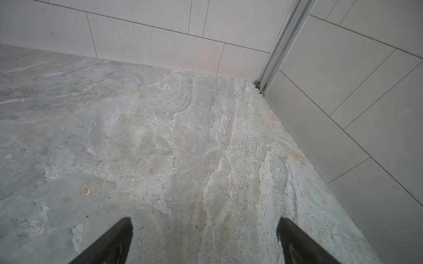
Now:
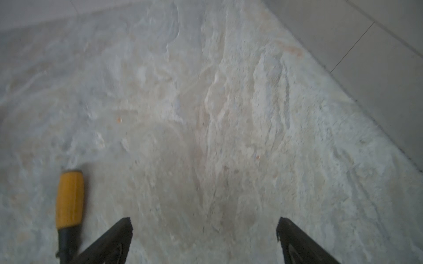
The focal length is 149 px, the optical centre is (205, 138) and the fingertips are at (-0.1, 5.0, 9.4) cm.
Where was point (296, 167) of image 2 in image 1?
out of view
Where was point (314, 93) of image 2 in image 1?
[323, 214]
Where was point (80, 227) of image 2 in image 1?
out of view
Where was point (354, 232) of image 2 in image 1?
out of view
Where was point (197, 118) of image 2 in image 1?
[190, 216]
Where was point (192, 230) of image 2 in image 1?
out of view
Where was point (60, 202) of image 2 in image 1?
out of view
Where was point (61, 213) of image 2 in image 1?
out of view
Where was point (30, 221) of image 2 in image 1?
out of view
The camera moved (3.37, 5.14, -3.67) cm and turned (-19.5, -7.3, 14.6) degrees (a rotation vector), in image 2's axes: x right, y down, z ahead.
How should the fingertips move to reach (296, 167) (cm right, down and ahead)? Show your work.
Same point in image 1: out of view, so can't triangulate
Depth ≈ 19.3 cm
Right of the camera ≈ 11.9 cm
Down from the camera ≈ 3.6 cm
Offset = (right, down, depth) - fingertips = (11.9, 3.6, 19.3) - (-0.1, 5.0, 9.4) = (12.0, -1.4, 9.9) cm
Would closing now pinch that exact spot? no
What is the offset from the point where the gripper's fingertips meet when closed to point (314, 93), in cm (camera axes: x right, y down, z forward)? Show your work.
Same point in image 1: (323, 214)
Lens distortion: small
Without the rotation = (323, 214) rotated by (19.5, 7.3, -14.6) degrees = (356, 129)
Shift in x = 356 - 314 = 42 px
Pixels from centre = 356 - 205 = 151 px
Depth = (focal length · move right - pixels from centre · move ahead) / shift = (149 · 3.37 - 151 · (-3.67)) / 42 = (502.13 - (-554.17)) / 42 = 1056.3 / 42 = 25.1 cm
Right of the camera ≈ 18.4 cm
Down from the camera ≈ -7.2 cm
Offset = (right, down, depth) - fingertips = (18.4, -7.2, 25.1) - (-0.1, 5.0, 9.4) = (18.5, -12.2, 15.7) cm
Would closing now pinch that exact spot? no
